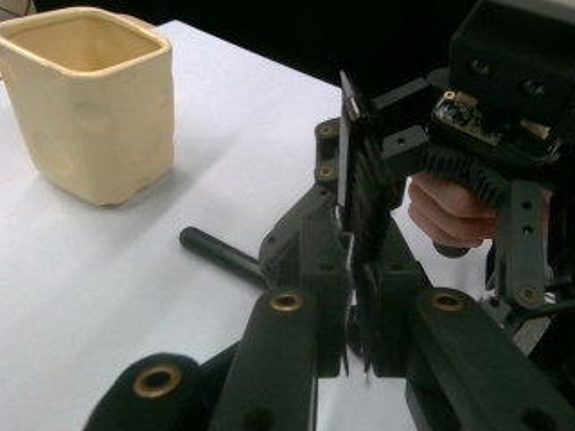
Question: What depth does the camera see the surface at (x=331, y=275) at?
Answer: 7.8 cm.

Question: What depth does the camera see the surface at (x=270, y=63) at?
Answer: 51.3 cm.

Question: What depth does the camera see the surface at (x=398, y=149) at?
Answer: 15.8 cm.

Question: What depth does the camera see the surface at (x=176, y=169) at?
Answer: 33.8 cm.

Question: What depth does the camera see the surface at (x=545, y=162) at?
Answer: 13.6 cm.

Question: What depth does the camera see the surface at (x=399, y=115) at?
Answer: 17.2 cm.

